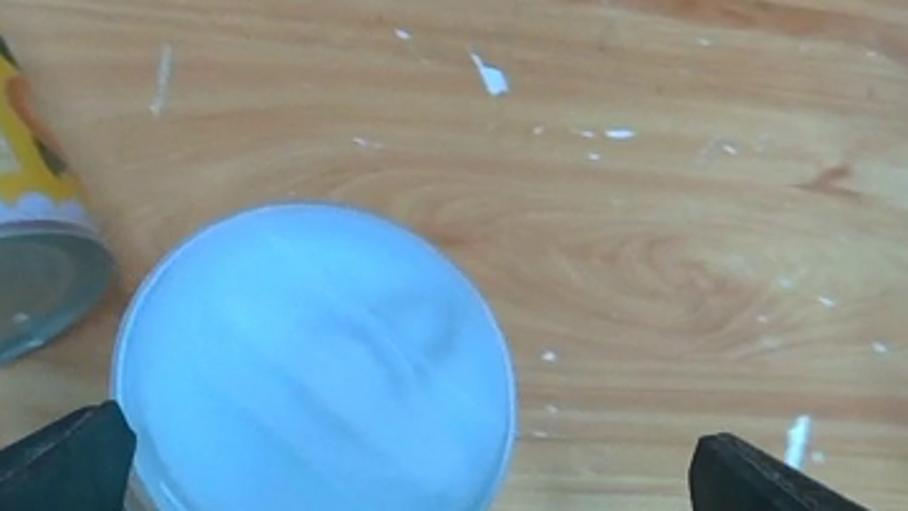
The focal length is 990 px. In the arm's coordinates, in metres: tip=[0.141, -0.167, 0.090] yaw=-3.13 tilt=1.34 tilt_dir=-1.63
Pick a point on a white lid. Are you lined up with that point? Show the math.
White lid: at (314, 395)
Going straight down, the gripper lands at: (387, 473)
Gap right in the image ≈ -0.013 m
Gap up in the image ≈ 0.012 m
Image right, in the arm's axes = (cos(yaw), sin(yaw)) = (cos(-3.13), sin(-3.13)) = (-1.000, -0.012)
Image up, in the arm's axes = (-sin(yaw), cos(yaw)) = (0.012, -1.000)
Move = gap right × image right + gap up × image up = -0.013 × (-1.000, -0.012) + 0.012 × (0.012, -1.000) = (0.013, -0.012) m
New position = tip + move = (0.141, -0.167) + (0.013, -0.012) = (0.154, -0.179) m
Distance to move = √(0.013² + (-0.012)²) = 0.018 m
Lined up (within 0.02 m)? 0.018 < 0.02, so yes
